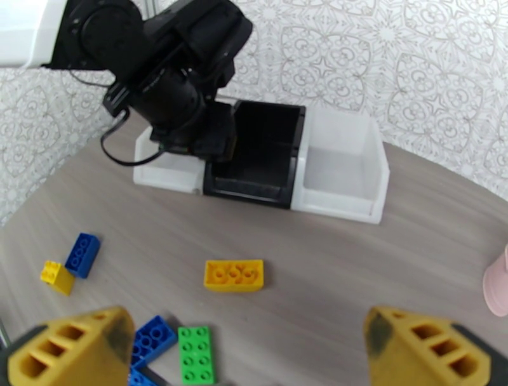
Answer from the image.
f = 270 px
what in-plane offset gets the end effector aligned with the blue brick at pixel x=152, y=339 in the wrist cam view
Give it in inches. Roughly is fine. Write numbers in words.
Four inches to the left, then six inches down.
How far apart are the fingertips and the green brick at pixel x=195, y=353, in inches? Roughly is fine. Write numbers in words.
Seven inches.
Looking at the image, is the small yellow brick at pixel x=57, y=277 situated on the gripper's left or right?
Left.
